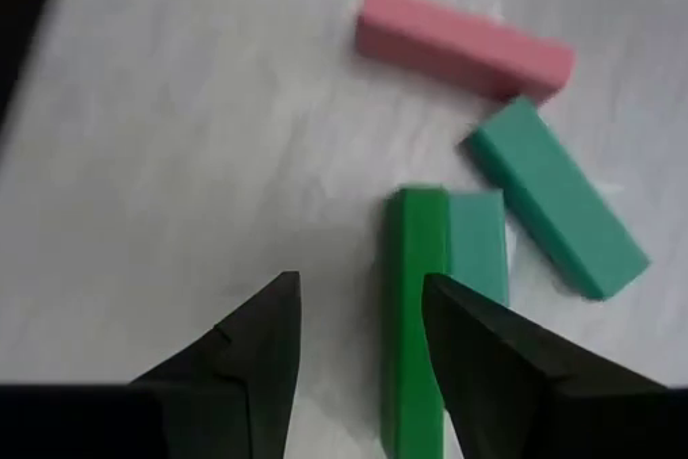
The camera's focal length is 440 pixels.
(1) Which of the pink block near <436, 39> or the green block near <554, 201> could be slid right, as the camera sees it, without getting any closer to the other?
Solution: the green block
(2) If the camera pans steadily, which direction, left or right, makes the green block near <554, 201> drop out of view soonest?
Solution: left
